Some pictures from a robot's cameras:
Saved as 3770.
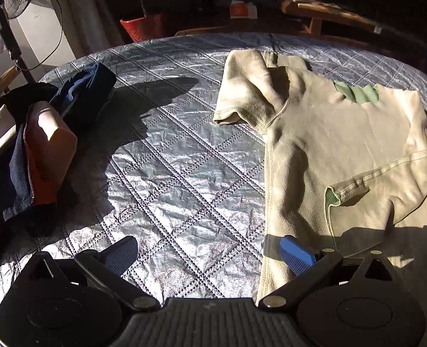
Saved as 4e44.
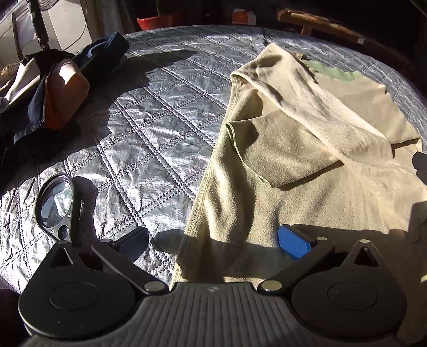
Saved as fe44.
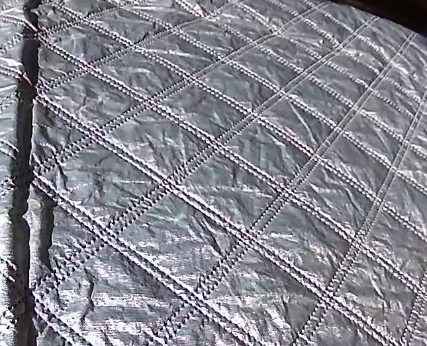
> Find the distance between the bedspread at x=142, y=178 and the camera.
10.1 inches
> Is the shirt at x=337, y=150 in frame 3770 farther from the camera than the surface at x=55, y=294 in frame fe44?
yes
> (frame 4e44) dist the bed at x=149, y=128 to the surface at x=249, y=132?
4.4 inches
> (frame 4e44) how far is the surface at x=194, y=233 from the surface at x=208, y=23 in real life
44.0 inches
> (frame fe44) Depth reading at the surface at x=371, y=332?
9.3 inches
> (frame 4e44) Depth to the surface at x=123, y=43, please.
10.8 inches
